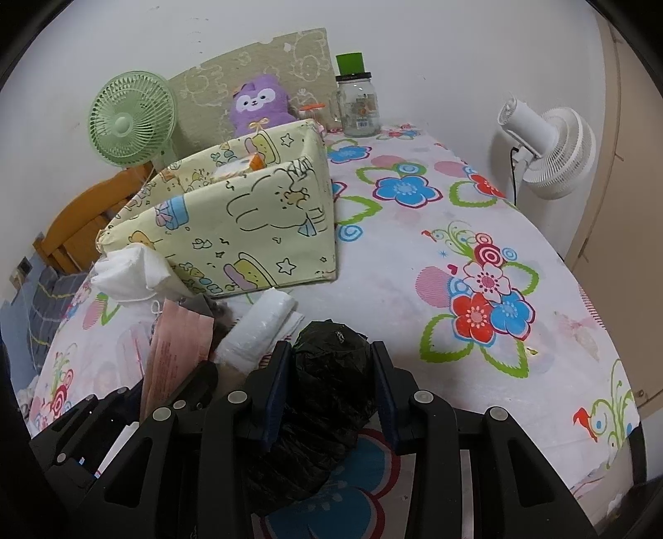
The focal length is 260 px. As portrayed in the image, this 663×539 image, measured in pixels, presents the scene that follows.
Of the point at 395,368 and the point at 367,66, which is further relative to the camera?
the point at 367,66

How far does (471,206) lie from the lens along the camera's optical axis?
23.5 cm

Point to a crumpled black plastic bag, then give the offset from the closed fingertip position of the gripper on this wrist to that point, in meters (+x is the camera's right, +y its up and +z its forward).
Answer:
(323, 398), offset (-0.003, -0.011, -0.030)

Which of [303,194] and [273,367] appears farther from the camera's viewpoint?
[303,194]

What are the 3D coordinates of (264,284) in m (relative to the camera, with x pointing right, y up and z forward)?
(-0.050, 0.000, 0.194)

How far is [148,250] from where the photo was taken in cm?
13.6

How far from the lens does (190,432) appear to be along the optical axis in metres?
0.06

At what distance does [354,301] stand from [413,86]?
61.9 centimetres

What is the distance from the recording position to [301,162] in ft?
0.43

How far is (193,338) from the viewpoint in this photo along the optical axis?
136 millimetres

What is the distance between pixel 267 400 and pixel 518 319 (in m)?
0.17

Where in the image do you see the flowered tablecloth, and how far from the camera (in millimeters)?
(414, 257), 199 millimeters

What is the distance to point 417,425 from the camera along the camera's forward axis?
6.7cm

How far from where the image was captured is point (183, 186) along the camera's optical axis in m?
0.27

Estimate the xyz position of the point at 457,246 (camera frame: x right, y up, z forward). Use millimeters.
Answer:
(110, 33, 199)

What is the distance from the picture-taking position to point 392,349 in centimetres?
15.0

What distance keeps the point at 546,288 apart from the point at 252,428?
0.22 meters

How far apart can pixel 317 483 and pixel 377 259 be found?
0.17 metres

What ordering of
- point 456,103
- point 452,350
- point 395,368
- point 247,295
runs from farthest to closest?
point 456,103 → point 247,295 → point 452,350 → point 395,368
